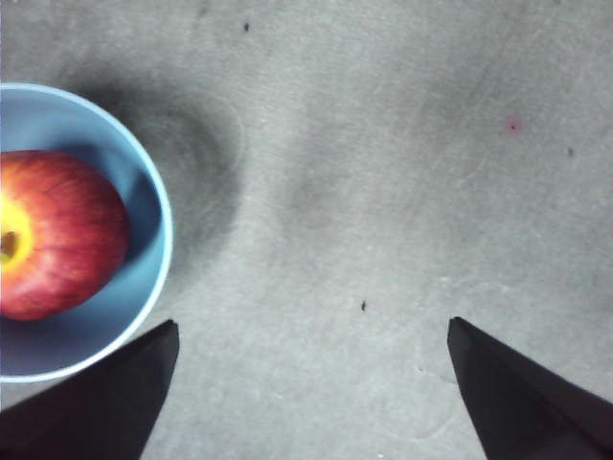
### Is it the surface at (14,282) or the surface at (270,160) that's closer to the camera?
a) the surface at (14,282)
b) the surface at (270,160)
a) the surface at (14,282)

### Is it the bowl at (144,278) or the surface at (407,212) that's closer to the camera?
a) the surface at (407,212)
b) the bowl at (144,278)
b) the bowl at (144,278)

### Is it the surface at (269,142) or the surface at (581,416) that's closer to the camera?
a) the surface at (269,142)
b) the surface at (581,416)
b) the surface at (581,416)

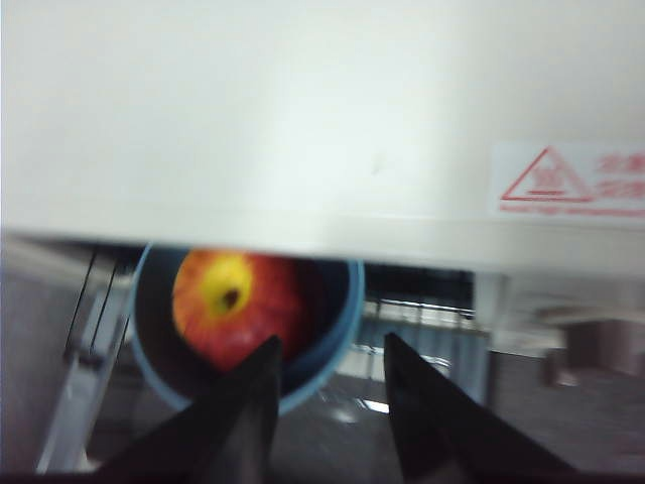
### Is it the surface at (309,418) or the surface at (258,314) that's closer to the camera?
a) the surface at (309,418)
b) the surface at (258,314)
b) the surface at (258,314)

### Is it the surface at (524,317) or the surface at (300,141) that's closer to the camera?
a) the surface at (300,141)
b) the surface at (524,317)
a) the surface at (300,141)

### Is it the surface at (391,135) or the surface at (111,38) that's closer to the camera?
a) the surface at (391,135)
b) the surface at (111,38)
a) the surface at (391,135)

